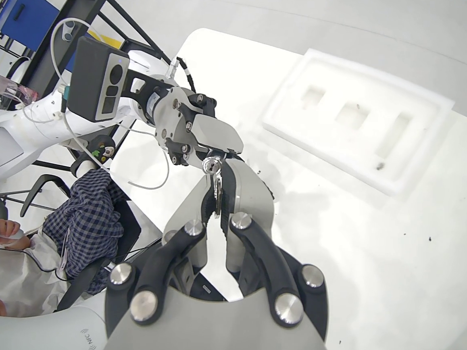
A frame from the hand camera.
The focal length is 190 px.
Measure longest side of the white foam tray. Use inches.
12.6

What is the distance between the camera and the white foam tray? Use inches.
14.7

